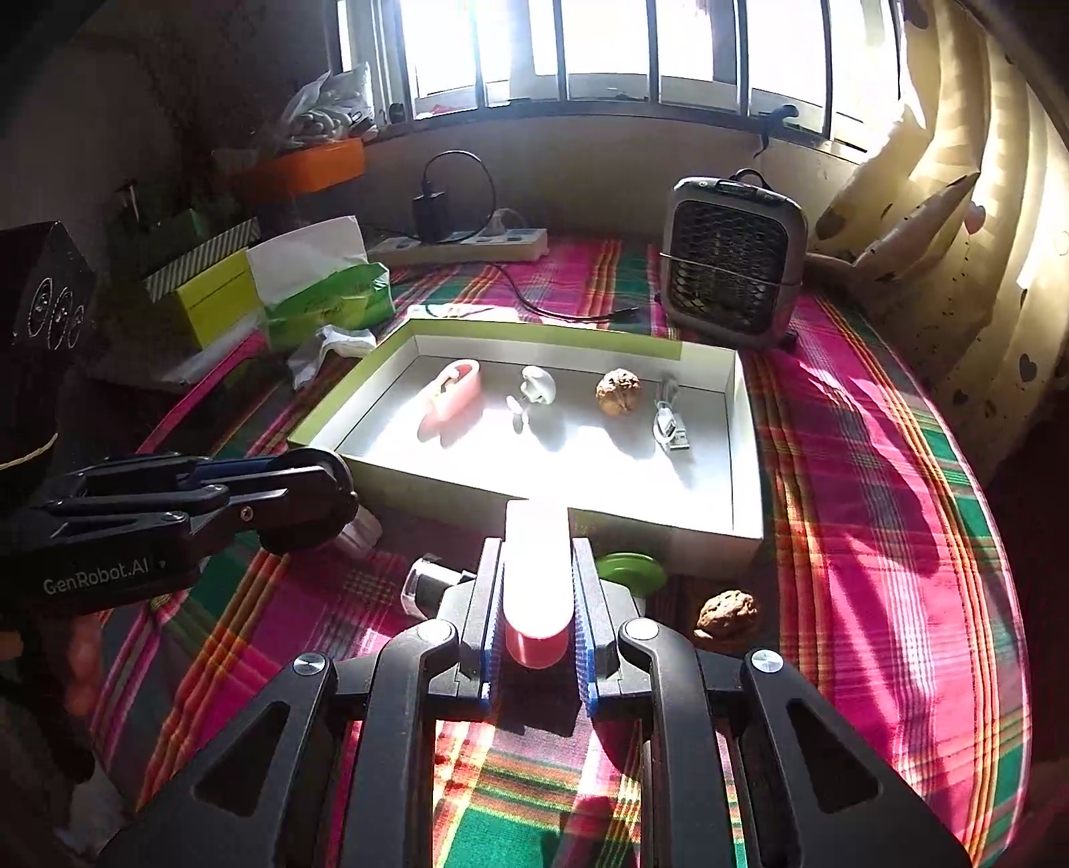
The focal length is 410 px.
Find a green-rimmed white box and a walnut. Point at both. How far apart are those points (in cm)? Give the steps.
Green-rimmed white box: at (688, 507), depth ≈ 19.6 cm
Walnut: at (618, 393), depth ≈ 23.4 cm
Difference across the image ≈ 6.8 cm
Depth difference = 23.4 − 19.6 = 3.8 cm
Distance = √(difference across the image² + depth difference²) = √(6.8² + 3.8²) = 7.8 cm
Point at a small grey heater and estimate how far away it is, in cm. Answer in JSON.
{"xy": [733, 254], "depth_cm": 26.0}
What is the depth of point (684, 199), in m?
0.259
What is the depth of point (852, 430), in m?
0.229
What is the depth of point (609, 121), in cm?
46.0
